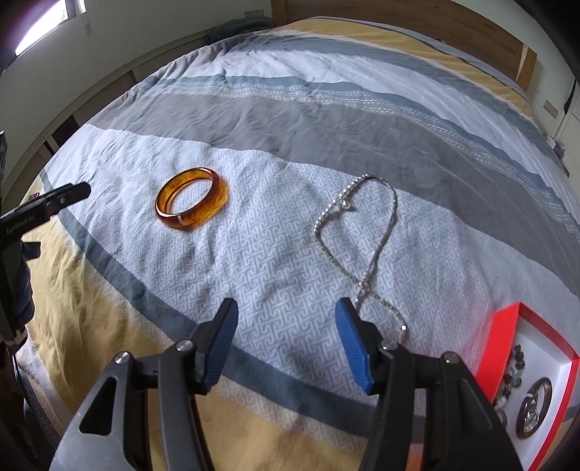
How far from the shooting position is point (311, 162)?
219mm

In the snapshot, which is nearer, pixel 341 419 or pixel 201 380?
pixel 201 380

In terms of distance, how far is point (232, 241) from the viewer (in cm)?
17.7

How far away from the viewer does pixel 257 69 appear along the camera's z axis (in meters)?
0.41

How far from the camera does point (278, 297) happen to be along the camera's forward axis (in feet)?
0.50

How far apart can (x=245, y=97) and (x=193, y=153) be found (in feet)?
0.56

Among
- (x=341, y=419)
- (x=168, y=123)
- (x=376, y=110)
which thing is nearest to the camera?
(x=341, y=419)

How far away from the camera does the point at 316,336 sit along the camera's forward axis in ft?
0.45

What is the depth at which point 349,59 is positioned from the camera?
0.45m

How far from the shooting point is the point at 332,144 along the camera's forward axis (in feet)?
0.76

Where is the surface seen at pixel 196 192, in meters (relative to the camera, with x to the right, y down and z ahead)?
(-0.093, -0.053, 0.211)

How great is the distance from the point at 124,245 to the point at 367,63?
684mm

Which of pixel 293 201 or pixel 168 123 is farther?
pixel 168 123

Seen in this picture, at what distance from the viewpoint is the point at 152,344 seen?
14.3cm

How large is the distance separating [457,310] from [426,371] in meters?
0.12

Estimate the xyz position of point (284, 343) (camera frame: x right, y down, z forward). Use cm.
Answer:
(-0.2, 6.6, 13.7)

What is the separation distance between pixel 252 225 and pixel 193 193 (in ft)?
0.27

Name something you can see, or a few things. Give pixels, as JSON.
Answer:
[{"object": "red jewelry box", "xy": [508, 337]}, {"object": "silver chain necklace", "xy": [357, 235]}]
